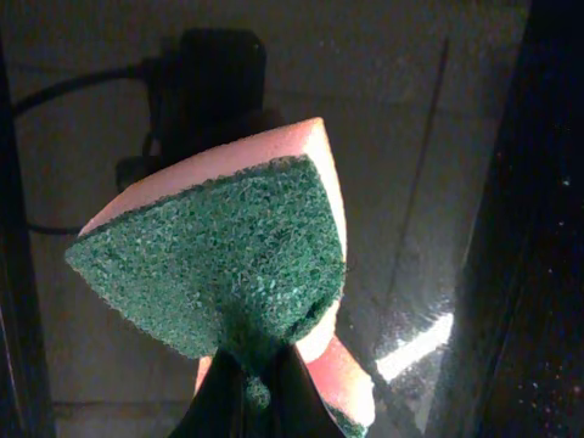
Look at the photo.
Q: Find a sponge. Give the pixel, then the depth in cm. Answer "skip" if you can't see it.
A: (224,268), 9.0 centimeters
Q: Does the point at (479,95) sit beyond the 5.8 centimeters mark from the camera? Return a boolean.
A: True
